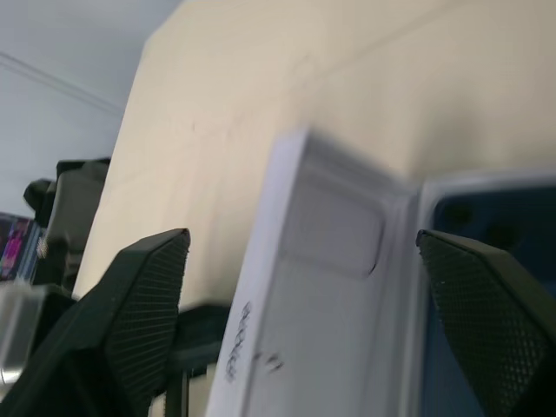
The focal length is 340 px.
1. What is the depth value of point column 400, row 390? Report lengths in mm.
132 millimeters.
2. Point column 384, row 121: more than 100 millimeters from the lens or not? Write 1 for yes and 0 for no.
1
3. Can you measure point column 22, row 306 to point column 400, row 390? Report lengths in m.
0.174 meters.
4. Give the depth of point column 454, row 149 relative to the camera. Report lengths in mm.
171 millimeters.
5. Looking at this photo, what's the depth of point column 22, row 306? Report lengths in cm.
16.2 centimeters.
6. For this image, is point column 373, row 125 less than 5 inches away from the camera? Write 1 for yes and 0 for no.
0
